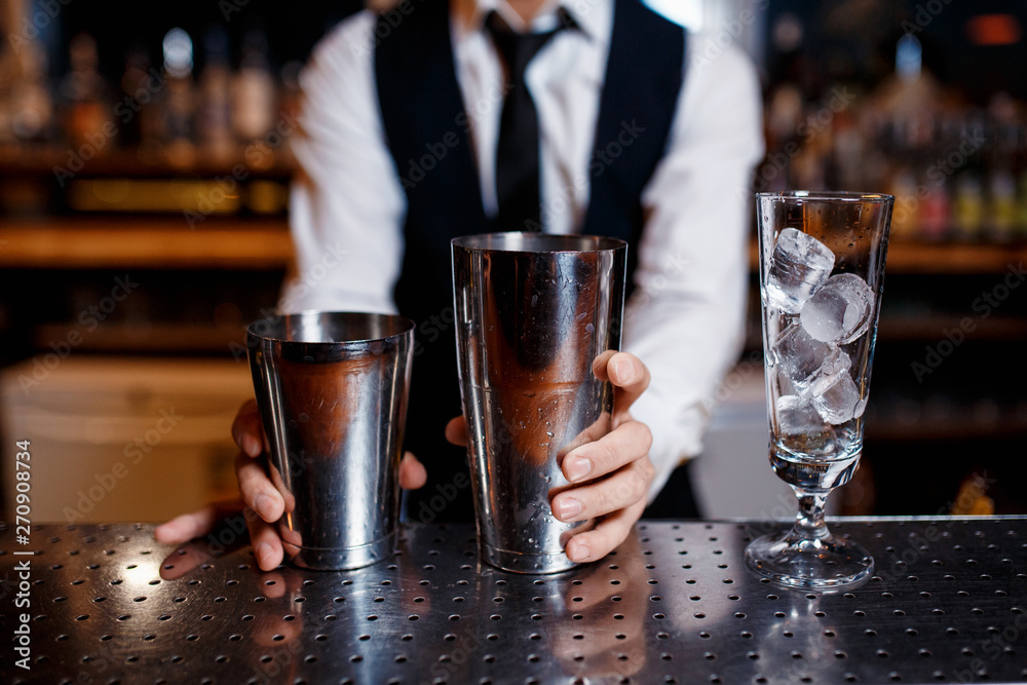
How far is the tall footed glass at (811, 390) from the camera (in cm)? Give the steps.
Edges: (826, 192), (813, 588)
True size ≈ 32.3 cm
Size in pixels = √((826 − 813)² + (588 − 192)²) = 396 px
Focal length ≈ 850 px
Distance = focal length × true size / size in pixels = 850 × 32.3 / 396 = 69.3 cm
